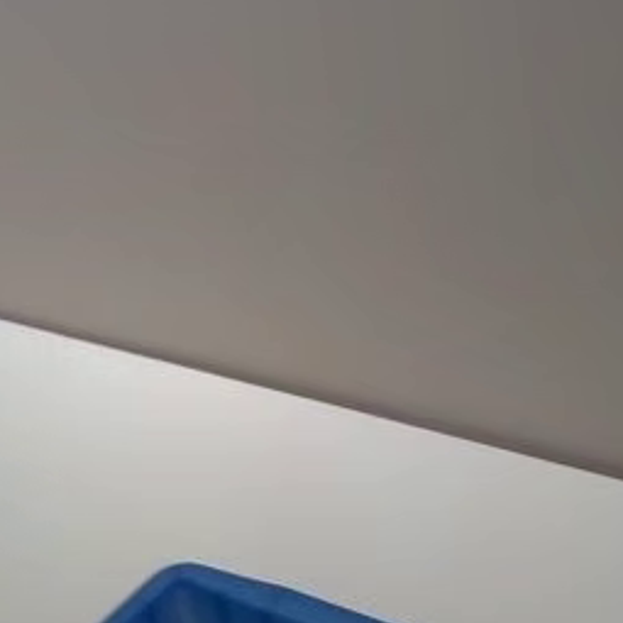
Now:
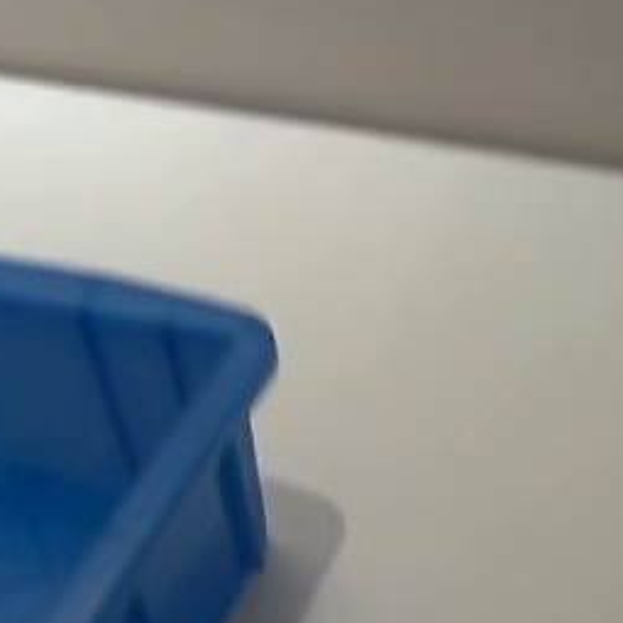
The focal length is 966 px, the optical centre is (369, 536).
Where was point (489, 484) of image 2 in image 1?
out of view
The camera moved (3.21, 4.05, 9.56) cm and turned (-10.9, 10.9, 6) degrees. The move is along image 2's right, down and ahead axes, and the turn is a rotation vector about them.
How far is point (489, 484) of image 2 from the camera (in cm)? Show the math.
Match in image 1: out of view, so can't triangulate
Depth by eye ≈ 29.5 cm
